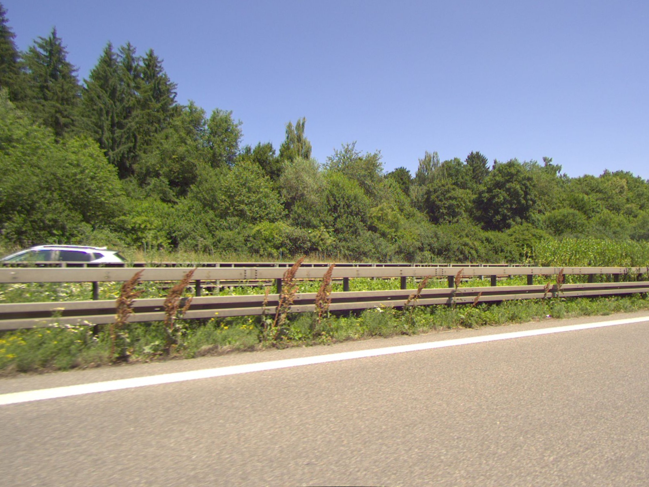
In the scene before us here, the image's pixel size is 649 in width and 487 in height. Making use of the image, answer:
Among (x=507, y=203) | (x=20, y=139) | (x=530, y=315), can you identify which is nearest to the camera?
(x=530, y=315)

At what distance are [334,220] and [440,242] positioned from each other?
41.7 ft

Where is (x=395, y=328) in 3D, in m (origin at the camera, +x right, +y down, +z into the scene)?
(1.26, 1.44, 7.01)

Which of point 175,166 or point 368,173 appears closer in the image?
point 175,166

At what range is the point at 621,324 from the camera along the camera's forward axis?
801 cm

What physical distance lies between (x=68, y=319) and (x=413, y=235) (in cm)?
3912

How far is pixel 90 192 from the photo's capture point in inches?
1250

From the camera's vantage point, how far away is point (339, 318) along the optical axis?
6.83 meters

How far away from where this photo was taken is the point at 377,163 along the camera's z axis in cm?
5397

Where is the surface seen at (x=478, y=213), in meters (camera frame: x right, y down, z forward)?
(25.96, -4.84, 66.10)

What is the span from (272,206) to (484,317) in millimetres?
30838

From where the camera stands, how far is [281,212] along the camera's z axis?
128 feet

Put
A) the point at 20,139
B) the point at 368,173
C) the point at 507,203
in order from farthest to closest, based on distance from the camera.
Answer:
the point at 507,203 → the point at 368,173 → the point at 20,139

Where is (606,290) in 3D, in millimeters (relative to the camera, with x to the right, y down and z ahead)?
(8516, 1366, 11656)

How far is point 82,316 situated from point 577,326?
853 centimetres

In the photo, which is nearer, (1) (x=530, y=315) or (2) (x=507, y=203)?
(1) (x=530, y=315)

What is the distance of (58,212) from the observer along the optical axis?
1129 inches

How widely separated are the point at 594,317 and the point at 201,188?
35.0 metres

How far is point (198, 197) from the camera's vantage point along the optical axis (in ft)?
129

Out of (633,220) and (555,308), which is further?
(633,220)

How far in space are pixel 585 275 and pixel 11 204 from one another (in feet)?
107

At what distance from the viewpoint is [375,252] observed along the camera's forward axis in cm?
3873

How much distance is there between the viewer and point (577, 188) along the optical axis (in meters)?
76.2
